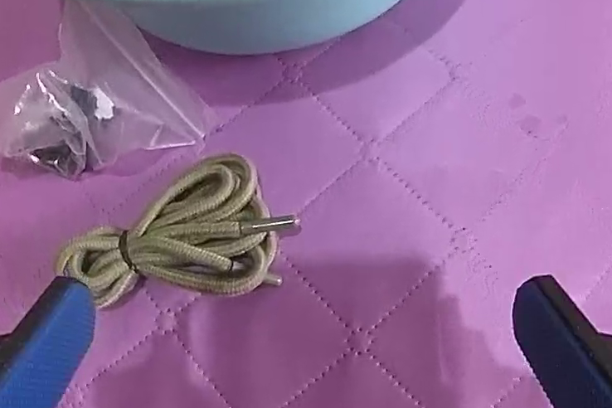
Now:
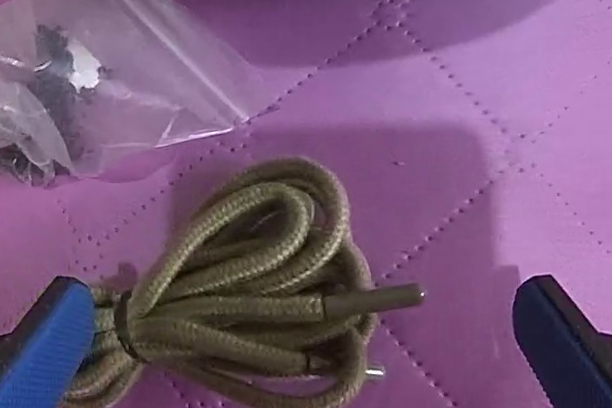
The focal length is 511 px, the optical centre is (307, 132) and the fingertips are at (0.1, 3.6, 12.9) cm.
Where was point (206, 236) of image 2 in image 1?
[174, 195]
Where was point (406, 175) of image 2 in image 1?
[299, 166]
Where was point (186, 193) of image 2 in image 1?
[165, 180]
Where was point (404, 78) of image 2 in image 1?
[299, 111]
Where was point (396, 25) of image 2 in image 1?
[296, 79]
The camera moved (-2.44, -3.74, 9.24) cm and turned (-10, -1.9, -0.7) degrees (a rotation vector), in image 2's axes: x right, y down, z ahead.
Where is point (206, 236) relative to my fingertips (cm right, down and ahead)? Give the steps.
Match in image 1: (174, 195)
Lens distortion: small
With the camera's turn undone = (174, 195) rotated by (10, 1.9, 0.7) degrees = (193, 104)
Shift in y = 104 - 236 = -132 px
Pixels from centre = 104 - 132 = -28 px
Depth = (focal length · move down - pixels from centre · move ahead) / shift = (511 · (-3.74) - (-28) · 9.24) / (-132) = (-1911.14 - (-258.72)) / (-132) = -1652.42 / (-132) = 12.5 cm
Right of the camera = (x - centre x) · depth / focal length = (206 - 307) · 12.5 / 511 = -2.5 cm
Down from the camera = (y - centre y) · depth / focal length = (236 - 132) · 12.5 / 511 = 2.5 cm
Offset = (right, down, depth) - fingertips = (-2.5, 2.5, 12.5) - (0.1, 3.6, 12.9) = (-2.6, -1.1, -0.4) cm
Between the fingers? maybe
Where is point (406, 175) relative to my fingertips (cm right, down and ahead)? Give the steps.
Match in image 1: (299, 166)
Lens distortion: small
With the camera's turn undone = (299, 166) rotated by (10, 1.9, 0.7) degrees = (316, 77)
Shift in y = 77 - 175 = -98 px
Pixels from centre = 77 - 132 = -55 px
Depth = (focal length · move down - pixels from centre · move ahead) / shift = (511 · (-3.74) - (-55) · 9.24) / (-98) = (-1911.14 - (-508.2)) / (-98) = -1402.94 / (-98) = 14.3 cm
Right of the camera = (x - centre x) · depth / focal length = (406 - 307) · 14.3 / 511 = 2.8 cm
Down from the camera = (y - centre y) · depth / focal length = (175 - 132) · 14.3 / 511 = 1.2 cm
Offset = (right, down, depth) - fingertips = (2.8, 1.2, 14.3) - (0.1, 3.6, 12.9) = (2.7, -2.4, 1.4) cm
Between the fingers? no
